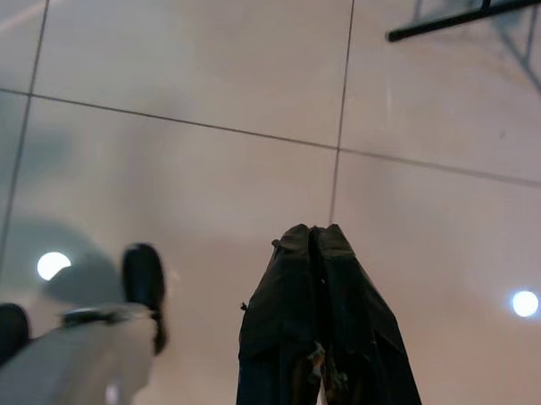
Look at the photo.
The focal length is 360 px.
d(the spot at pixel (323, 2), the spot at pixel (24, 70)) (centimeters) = 59
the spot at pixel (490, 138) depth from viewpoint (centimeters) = 83
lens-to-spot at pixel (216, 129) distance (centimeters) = 69
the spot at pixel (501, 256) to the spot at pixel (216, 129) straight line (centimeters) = 70
